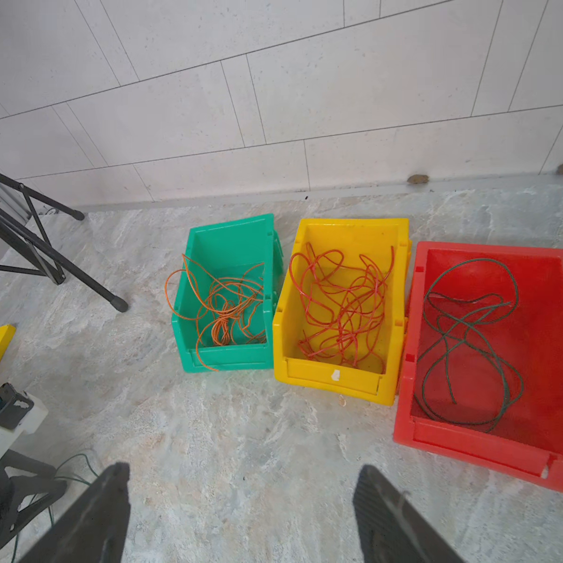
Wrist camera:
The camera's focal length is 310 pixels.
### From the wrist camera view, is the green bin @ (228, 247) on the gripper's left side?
yes

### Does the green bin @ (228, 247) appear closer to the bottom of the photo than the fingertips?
No.

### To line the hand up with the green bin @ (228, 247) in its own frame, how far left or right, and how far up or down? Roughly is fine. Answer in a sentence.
The in-plane displacement from the gripper axis to the green bin @ (228, 247) amounts to 2 cm to the left and 6 cm down.

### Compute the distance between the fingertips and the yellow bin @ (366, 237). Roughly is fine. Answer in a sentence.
Distance from the claw tips to the yellow bin @ (366, 237) is estimated at 34 cm.

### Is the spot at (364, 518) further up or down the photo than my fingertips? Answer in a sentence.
In the photo, the spot at (364, 518) appears further down.

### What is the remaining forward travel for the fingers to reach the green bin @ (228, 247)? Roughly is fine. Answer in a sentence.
The green bin @ (228, 247) lies ahead of the gripper tips, along the gripper axis, by 38 cm.

